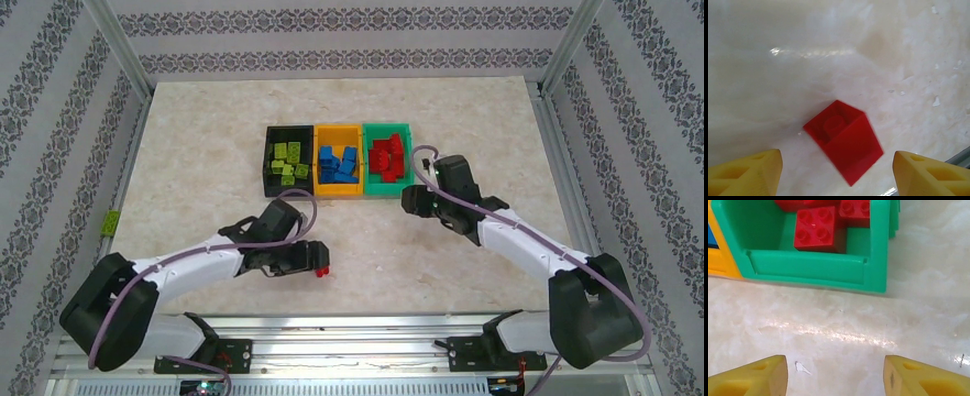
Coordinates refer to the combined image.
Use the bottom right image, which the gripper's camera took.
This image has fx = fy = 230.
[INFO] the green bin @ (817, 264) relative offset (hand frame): left: 0.5 in, up: 0.5 in, forward: 3.3 in
